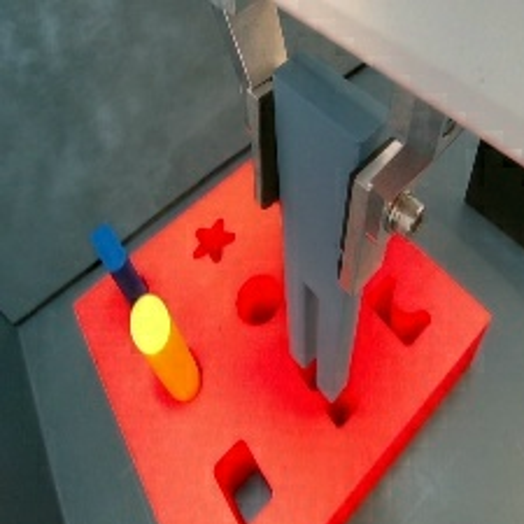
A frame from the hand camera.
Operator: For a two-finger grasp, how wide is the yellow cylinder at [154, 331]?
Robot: 2.3 centimetres.
